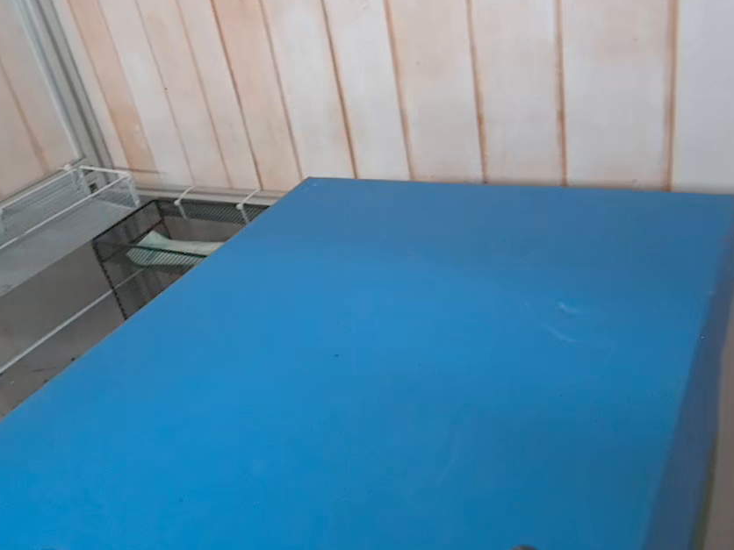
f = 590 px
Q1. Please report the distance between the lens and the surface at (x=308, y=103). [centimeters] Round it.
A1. 64 centimeters.

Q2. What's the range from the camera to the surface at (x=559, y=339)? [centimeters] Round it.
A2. 24 centimeters.

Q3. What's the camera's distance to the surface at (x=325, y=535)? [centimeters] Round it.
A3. 18 centimeters.

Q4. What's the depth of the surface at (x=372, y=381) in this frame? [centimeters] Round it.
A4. 23 centimeters.

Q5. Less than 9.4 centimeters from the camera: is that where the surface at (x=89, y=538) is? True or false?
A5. False.

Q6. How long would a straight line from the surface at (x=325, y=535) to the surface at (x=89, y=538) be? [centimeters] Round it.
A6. 8 centimeters.

